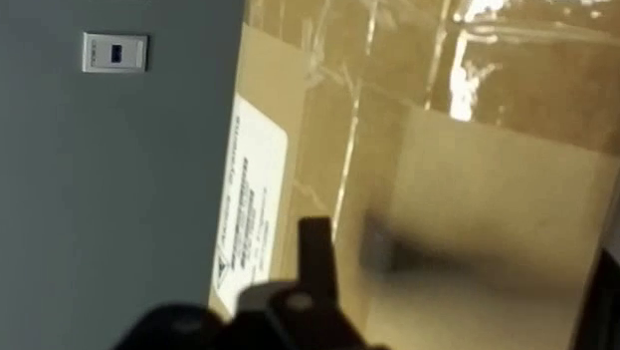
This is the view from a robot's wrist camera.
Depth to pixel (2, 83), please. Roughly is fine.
~1210 mm
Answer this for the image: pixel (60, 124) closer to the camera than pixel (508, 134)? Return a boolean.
false
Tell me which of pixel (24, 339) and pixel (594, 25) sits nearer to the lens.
pixel (594, 25)
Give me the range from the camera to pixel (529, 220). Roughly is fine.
~135 mm
